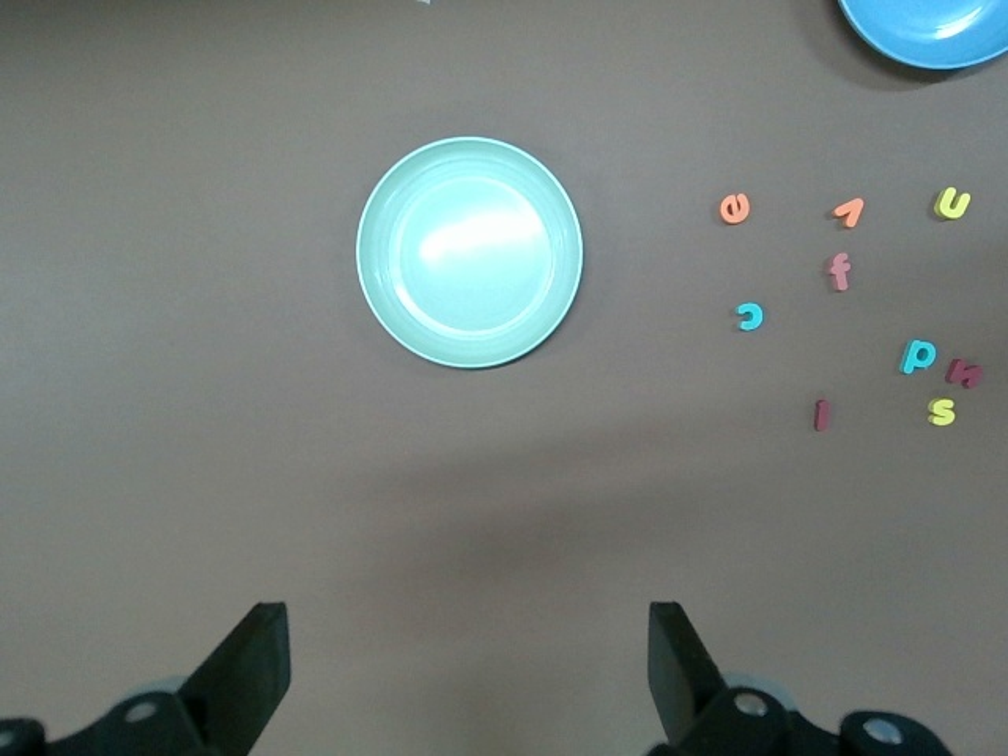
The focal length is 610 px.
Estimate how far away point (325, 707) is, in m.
0.611
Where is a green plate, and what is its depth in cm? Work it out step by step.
Location: (470, 254)
Opposite edges: (468, 137), (468, 369)
Size in pixels = 369 - 137 = 232 px
Real size ≈ 20.0 cm
Distance from the camera = focal length × real size / size in pixels = 610 × 20.0 / 232 = 52.6 cm
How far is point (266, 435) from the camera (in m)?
0.579
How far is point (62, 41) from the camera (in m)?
0.541
